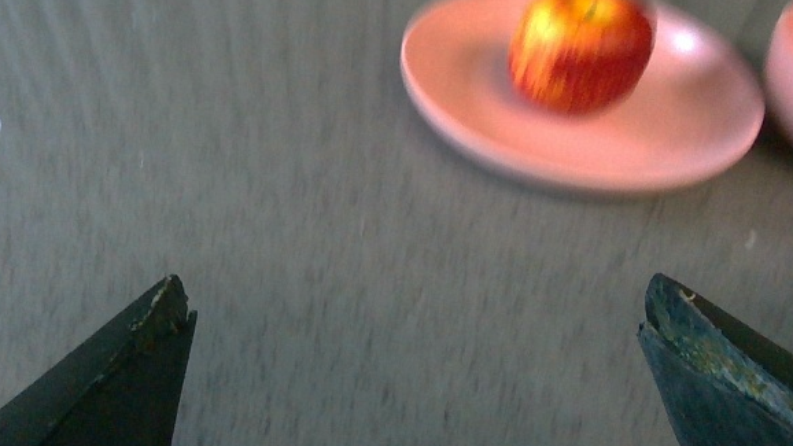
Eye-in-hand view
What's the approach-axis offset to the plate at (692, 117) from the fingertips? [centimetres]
About 20.3 centimetres
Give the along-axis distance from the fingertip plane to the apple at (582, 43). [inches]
About 7.2 inches
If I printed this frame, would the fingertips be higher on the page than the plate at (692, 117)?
No
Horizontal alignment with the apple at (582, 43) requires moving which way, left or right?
Right
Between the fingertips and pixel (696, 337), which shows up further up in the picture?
The fingertips
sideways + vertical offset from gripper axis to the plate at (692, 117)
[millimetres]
Right: 181 millimetres; down: 60 millimetres
